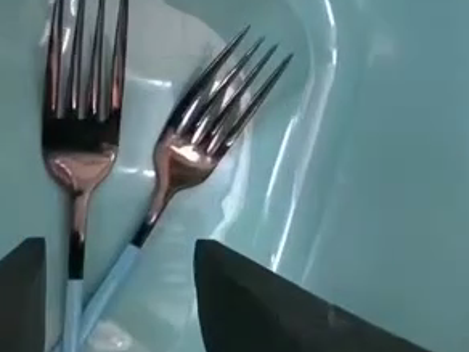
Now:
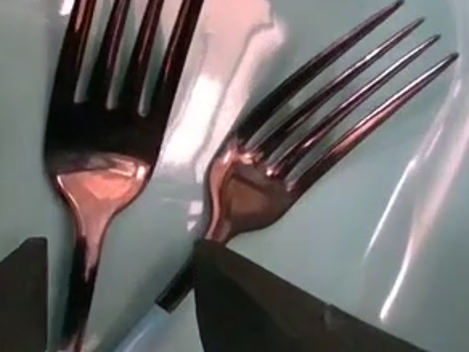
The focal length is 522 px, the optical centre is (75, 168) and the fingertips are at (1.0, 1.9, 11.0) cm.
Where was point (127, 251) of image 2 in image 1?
[105, 210]
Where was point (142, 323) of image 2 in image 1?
[122, 259]
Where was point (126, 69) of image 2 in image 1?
[87, 94]
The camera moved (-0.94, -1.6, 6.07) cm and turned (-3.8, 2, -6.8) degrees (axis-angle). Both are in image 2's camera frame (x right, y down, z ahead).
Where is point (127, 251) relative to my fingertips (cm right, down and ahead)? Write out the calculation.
In image 1: (105, 210)
Lens distortion: small
Without the rotation = (105, 210) rotated by (3.8, -2, 6.8) degrees = (84, 177)
Disparity in y = 177 - 251 = -74 px
Pixels from centre = 177 - 168 = 9 px
Depth = (focal length * move down - pixels from centre * move ahead) / disparity = (522 * (-1.6) - 9 * 6.07) / (-74) = (-835.2 - 54.63) / (-74) = -889.83 / (-74) = 12.0 cm
Right of the camera = (x - centre x) * depth / focal length = (127 - 75) * 12.0 / 522 = 1.2 cm
Down from the camera = (y - centre y) * depth / focal length = (251 - 168) * 12.0 / 522 = 1.9 cm
Offset = (right, down, depth) - fingertips = (1.2, 1.9, 12.0) - (1.0, 1.9, 11.0) = (0.2, 0.0, 1.0) cm
Would closing now pinch that exact spot? maybe
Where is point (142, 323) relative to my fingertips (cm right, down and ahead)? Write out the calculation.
In image 1: (122, 259)
Lens distortion: small
Without the rotation = (122, 259) rotated by (3.8, -2, 6.8) degrees = (94, 227)
Disparity in y = 227 - 323 = -96 px
Pixels from centre = 227 - 168 = 59 px
Depth = (focal length * move down - pixels from centre * move ahead) / disparity = (522 * (-1.6) - 59 * 6.07) / (-96) = (-835.2 - 358.13) / (-96) = -1193.33 / (-96) = 12.4 cm
Right of the camera = (x - centre x) * depth / focal length = (142 - 75) * 12.4 / 522 = 1.6 cm
Down from the camera = (y - centre y) * depth / focal length = (323 - 168) * 12.4 / 522 = 3.7 cm
Offset = (right, down, depth) - fingertips = (1.6, 3.7, 12.4) - (1.0, 1.9, 11.0) = (0.6, 1.8, 1.4) cm
Would closing now pinch that exact spot? no
